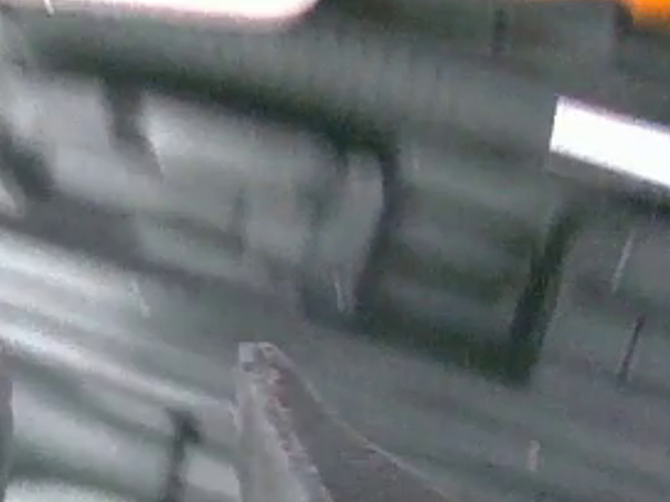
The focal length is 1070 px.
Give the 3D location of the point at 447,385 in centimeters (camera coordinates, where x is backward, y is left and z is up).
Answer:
(-20.4, -2.0, -2.5)

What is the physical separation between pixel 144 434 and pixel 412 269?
61 millimetres

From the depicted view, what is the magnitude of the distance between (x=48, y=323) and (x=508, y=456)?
0.293ft

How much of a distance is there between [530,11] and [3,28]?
98 mm

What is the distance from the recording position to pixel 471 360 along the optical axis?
20.5 centimetres

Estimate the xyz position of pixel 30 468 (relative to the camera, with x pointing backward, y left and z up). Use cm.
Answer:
(-21.2, 6.2, -4.5)

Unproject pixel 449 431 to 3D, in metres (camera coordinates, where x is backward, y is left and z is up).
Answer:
(-0.203, -0.020, -0.033)

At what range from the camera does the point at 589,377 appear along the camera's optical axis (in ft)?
0.67

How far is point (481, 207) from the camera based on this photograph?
0.21m

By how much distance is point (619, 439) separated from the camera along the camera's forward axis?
203 mm

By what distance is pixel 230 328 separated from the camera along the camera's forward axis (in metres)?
0.20

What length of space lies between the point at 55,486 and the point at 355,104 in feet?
0.32

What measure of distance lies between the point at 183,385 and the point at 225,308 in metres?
0.02

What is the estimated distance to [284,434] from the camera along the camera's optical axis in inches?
4.22

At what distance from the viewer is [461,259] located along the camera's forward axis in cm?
20.9

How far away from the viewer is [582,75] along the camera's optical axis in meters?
0.20

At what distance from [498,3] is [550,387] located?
70 mm

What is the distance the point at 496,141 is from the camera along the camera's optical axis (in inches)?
7.95
